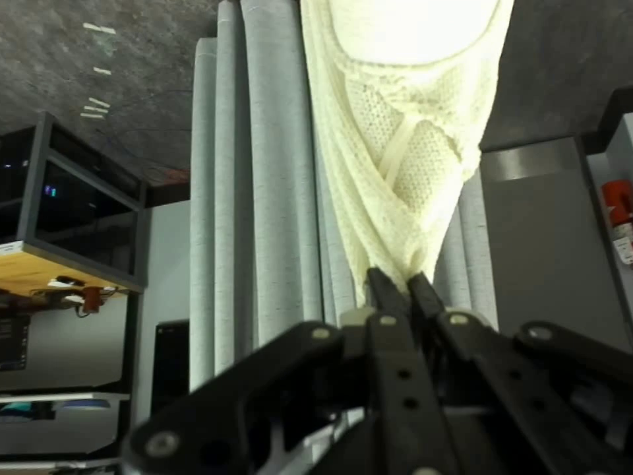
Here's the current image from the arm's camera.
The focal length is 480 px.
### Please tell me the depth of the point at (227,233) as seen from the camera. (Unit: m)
1.55

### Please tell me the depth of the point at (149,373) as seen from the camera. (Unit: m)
2.81

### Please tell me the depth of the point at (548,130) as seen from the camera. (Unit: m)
2.76

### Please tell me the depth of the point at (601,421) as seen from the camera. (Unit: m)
0.11

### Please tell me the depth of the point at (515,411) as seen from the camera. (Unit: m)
0.09

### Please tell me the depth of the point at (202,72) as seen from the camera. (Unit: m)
1.97

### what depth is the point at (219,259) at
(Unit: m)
1.53

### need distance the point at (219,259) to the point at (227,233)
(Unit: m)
0.09

